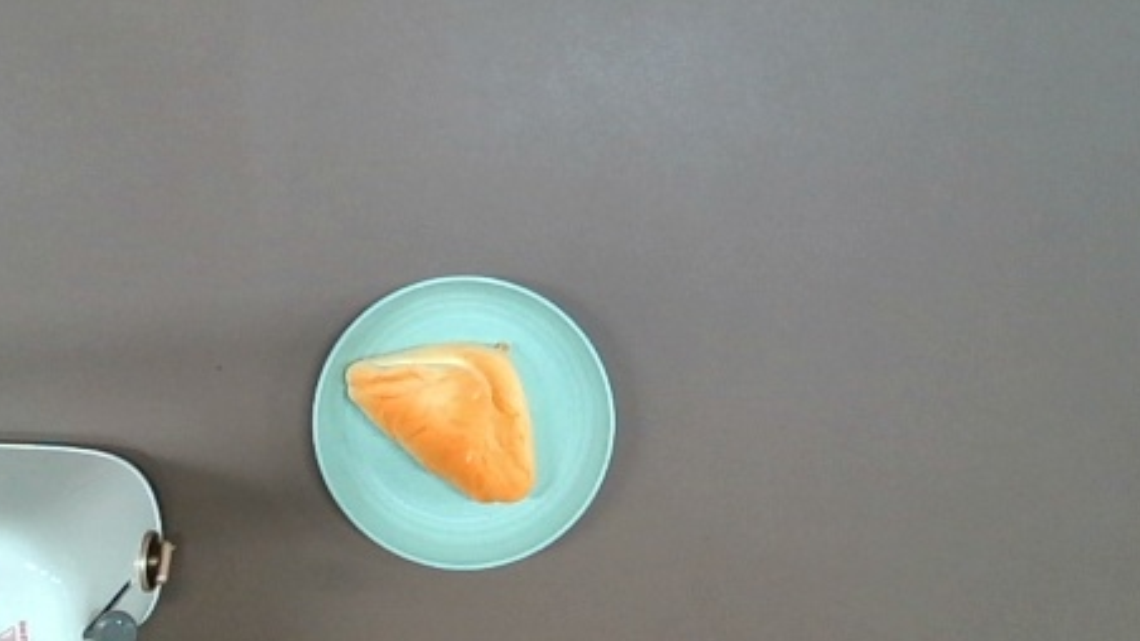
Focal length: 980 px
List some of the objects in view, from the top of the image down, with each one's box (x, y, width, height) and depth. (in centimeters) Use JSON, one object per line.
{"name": "light green plate", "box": [313, 278, 302, 292], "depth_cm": 67.0}
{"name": "bread slice", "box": [346, 343, 189, 159], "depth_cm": 62.7}

